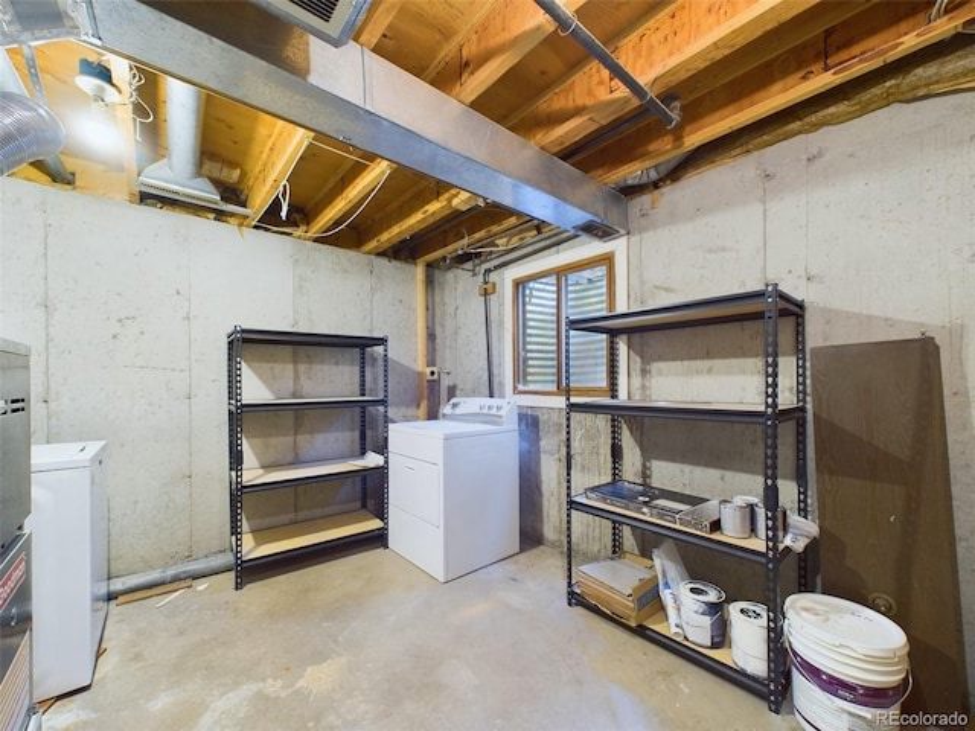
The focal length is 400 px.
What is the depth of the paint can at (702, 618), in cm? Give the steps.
Edge pixels: (702, 580), (702, 647)
Real size ~ 28.9 cm
Size in the image = 647 - 580 = 67 px
Depth = focal length * real size / size in the image = 400 * 28.9 / 67 = 172.5 cm
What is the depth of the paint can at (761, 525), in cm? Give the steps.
Edge pixels: (759, 502), (759, 539)
Real size ~ 15.1 cm
Size in the image = 539 - 502 = 37 px
Depth = focal length * real size / size in the image = 400 * 15.1 / 37 = 163.2 cm
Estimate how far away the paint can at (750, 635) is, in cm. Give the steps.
Edge pixels: (750, 601), (750, 675)
Real size ~ 29.3 cm
Size in the image = 675 - 601 = 74 px
Depth = focal length * real size / size in the image = 400 * 29.3 / 74 = 158.4 cm
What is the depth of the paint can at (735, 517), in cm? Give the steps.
Edge pixels: (735, 500), (735, 538)
Real size ~ 15.8 cm
Size in the image = 538 - 500 = 38 px
Depth = focal length * real size / size in the image = 400 * 15.8 / 38 = 166.3 cm
